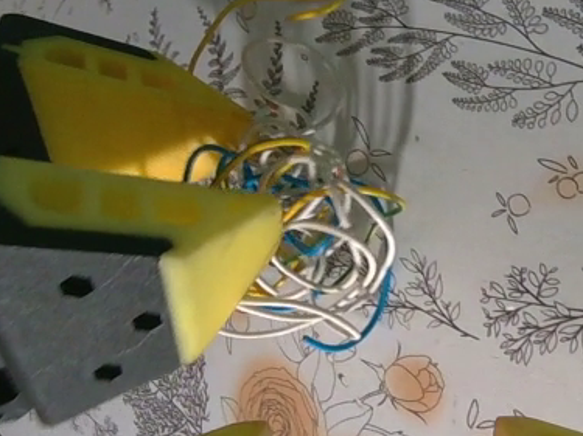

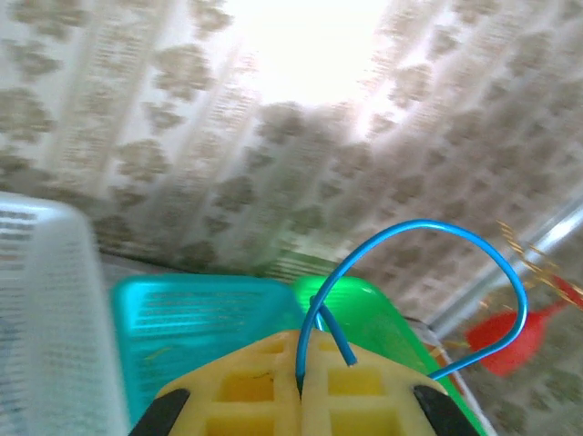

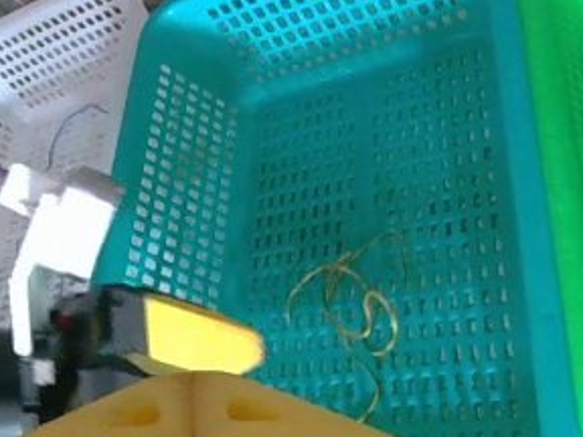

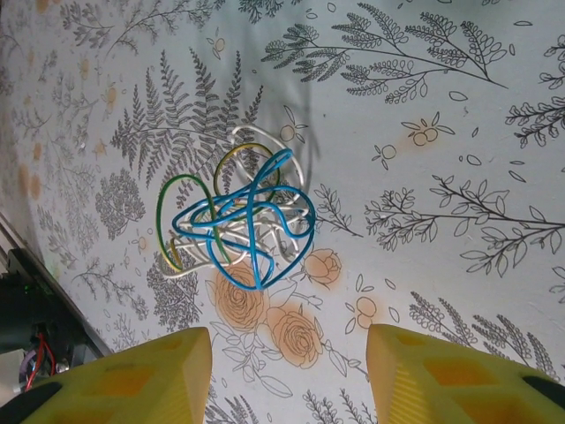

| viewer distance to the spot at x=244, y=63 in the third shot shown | 59.7 cm |
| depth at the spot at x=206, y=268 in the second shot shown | 63.5 cm |
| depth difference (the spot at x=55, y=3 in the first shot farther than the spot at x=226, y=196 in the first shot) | 16.6 cm |
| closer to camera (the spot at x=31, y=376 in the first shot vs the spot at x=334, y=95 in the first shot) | the spot at x=31, y=376 in the first shot |
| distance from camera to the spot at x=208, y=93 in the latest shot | 20.1 cm |
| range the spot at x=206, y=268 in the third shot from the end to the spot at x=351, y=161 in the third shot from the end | 31.6 cm |
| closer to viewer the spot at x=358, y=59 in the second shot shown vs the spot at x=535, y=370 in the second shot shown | the spot at x=358, y=59 in the second shot shown |
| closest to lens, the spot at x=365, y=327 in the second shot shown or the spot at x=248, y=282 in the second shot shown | the spot at x=248, y=282 in the second shot shown |
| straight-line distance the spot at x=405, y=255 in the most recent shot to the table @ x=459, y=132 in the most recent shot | 4.9 cm |
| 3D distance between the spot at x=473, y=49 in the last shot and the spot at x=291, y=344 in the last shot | 14.4 cm |
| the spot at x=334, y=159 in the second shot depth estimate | 56.2 cm |
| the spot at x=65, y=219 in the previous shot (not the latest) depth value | 30.8 cm |
